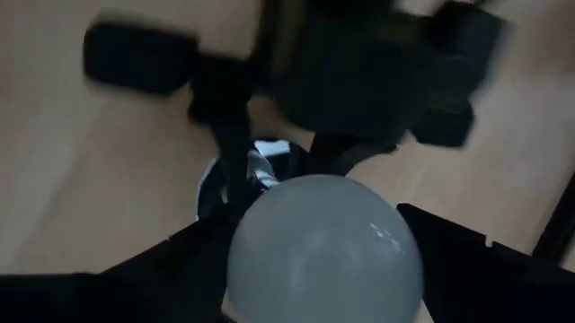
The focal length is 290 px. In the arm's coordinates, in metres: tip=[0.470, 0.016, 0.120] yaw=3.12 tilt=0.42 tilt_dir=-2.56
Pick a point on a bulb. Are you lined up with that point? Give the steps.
Bulb: at (323, 256)
Where the gripper would land: (318, 212)
Gap right in the image ~ -0.012 m
Gap up in the image ~ -0.003 m
Image right, in the arm's axes = (cos(yaw), sin(yaw)) = (cos(3.12), sin(3.12)) = (-1.000, 0.022)
Image up, in the arm's axes = (-sin(yaw), cos(yaw)) = (-0.022, -1.000)
Move = gap right * image right + gap up * image up = -0.012 * (-1.000, 0.022) + (-0.003) * (-0.022, -1.000) = (0.012, 0.003) m
New position = tip + move = (0.470, 0.016) + (0.012, 0.003) = (0.482, 0.019) m
Length of the move = sqrt(0.012**2 + 0.003**2) = 0.012 m
Lined up (within 0.02 m)? 0.012 < 0.02, so yes
